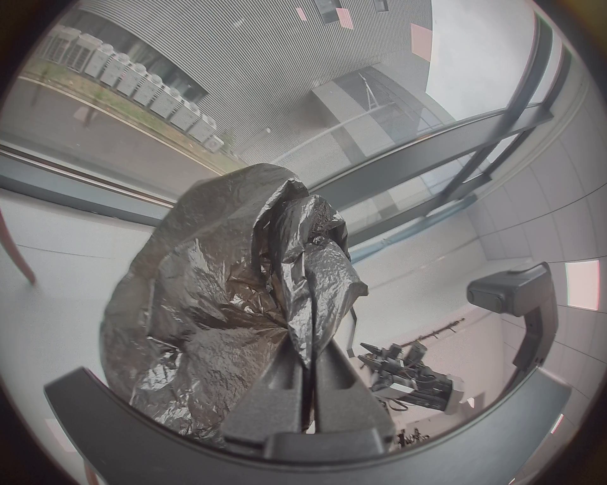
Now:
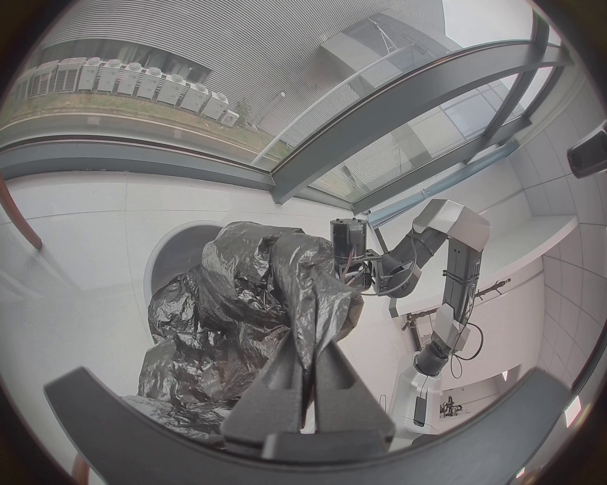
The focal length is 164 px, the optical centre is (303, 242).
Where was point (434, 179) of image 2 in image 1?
[394, 229]
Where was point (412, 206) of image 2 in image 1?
[371, 254]
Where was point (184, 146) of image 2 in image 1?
[169, 197]
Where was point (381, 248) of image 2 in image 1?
hidden
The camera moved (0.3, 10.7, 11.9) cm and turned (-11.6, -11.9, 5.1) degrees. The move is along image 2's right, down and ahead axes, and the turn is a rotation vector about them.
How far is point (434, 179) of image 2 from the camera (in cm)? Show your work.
Match in image 1: (394, 229)
Lens distortion: too large to triangulate
Depth ≈ 200.7 cm
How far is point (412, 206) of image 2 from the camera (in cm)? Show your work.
Match in image 1: (371, 254)
Lens distortion: too large to triangulate
Depth ≈ 231.0 cm
